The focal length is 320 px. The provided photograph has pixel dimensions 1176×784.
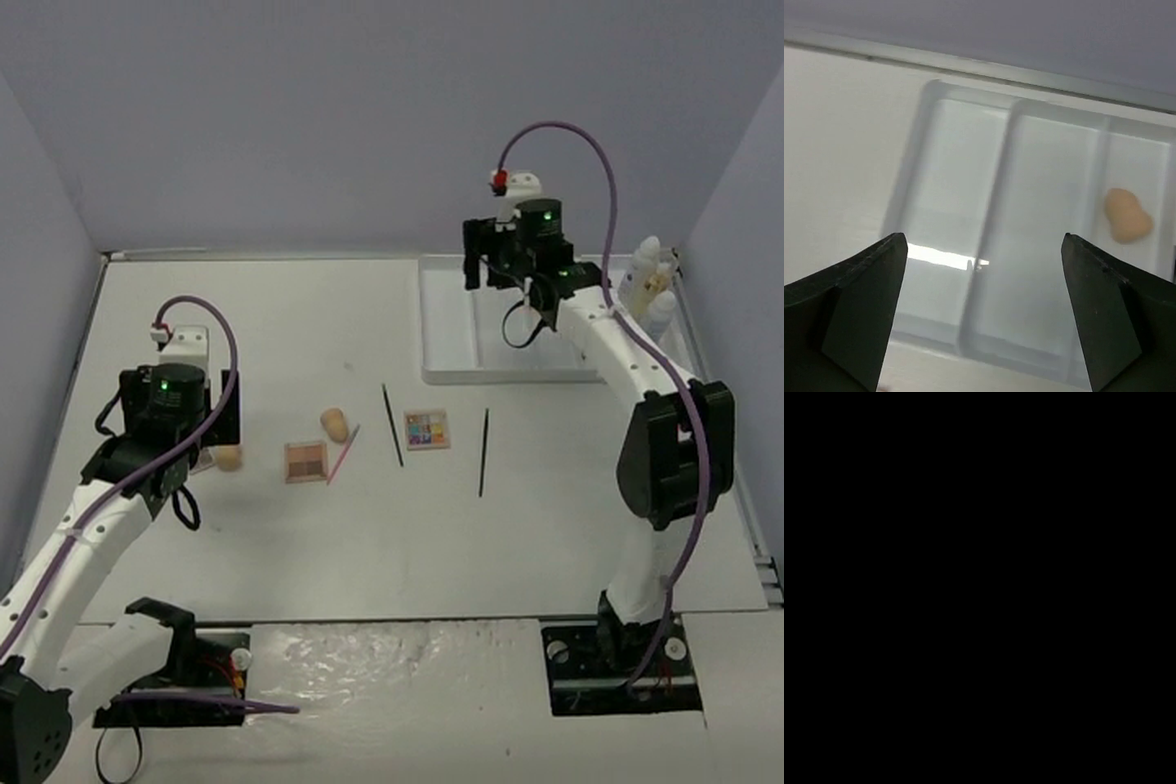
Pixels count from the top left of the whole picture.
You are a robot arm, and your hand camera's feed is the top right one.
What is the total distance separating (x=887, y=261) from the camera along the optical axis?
122 mm

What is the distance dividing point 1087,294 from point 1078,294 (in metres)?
0.01

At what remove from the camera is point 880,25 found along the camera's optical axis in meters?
0.38

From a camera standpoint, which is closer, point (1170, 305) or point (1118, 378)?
point (1170, 305)

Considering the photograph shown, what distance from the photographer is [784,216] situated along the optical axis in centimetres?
35.9

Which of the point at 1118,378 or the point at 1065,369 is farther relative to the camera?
the point at 1065,369

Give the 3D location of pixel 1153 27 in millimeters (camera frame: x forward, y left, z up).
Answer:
(291, -160, 155)

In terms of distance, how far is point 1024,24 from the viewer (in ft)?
1.06

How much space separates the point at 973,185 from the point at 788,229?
212mm

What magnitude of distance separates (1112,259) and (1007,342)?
0.802 ft

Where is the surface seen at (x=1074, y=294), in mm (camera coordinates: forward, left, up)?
(126, -37, -39)

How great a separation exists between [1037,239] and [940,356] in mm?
153

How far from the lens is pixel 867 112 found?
0.38 metres

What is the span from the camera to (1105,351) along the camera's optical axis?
0.09 metres

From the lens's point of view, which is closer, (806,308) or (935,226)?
(806,308)

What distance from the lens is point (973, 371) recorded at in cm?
31.5

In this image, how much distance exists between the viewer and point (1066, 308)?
1.050 ft
